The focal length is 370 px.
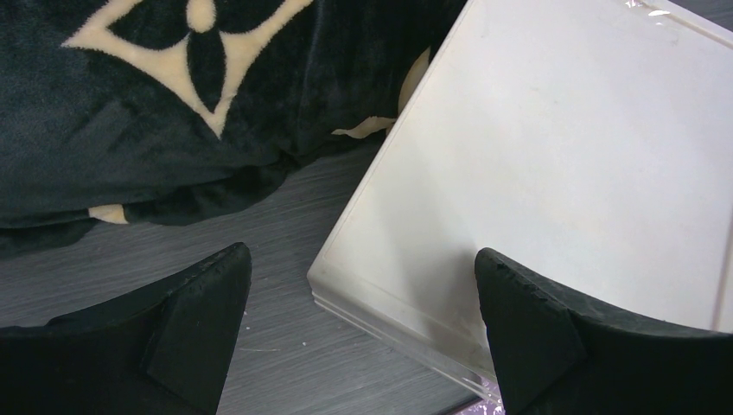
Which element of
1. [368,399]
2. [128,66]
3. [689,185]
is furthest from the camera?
[368,399]

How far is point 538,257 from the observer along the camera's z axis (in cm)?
15.4

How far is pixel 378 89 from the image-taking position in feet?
1.036

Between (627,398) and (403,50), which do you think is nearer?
(627,398)

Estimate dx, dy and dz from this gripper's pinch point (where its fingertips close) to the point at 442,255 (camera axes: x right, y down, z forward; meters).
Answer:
(0.033, 0.001, 0.001)

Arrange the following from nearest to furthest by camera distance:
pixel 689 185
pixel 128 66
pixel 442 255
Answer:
pixel 442 255
pixel 689 185
pixel 128 66

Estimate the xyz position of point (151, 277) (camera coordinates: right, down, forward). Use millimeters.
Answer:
(-207, 65, 357)

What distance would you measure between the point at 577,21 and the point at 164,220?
0.370 meters

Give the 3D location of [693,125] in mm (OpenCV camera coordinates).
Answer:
(163, -42, 183)

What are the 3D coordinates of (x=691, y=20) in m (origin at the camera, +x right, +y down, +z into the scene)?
(0.177, -0.104, 0.202)

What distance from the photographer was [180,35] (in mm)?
237

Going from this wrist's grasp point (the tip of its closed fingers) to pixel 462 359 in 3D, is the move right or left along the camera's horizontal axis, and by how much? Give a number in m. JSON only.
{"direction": "right", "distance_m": 0.038}

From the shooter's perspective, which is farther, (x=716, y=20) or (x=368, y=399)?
(x=716, y=20)

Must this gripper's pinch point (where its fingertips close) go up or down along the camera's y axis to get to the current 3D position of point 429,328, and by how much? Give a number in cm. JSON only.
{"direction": "down", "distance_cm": 2.7}

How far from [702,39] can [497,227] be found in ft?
0.552

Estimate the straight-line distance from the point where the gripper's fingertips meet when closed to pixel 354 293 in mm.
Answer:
16

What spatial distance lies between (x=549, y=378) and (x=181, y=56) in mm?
267

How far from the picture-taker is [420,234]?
0.500ft

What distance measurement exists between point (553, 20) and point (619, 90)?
0.049 m

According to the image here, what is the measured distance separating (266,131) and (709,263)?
290mm

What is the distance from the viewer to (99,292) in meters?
0.348

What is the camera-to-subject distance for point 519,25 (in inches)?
7.47

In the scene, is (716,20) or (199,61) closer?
(199,61)

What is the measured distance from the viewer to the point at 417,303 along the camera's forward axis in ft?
0.469

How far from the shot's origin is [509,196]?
0.529 feet

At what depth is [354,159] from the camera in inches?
16.46

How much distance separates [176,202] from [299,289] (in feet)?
0.479
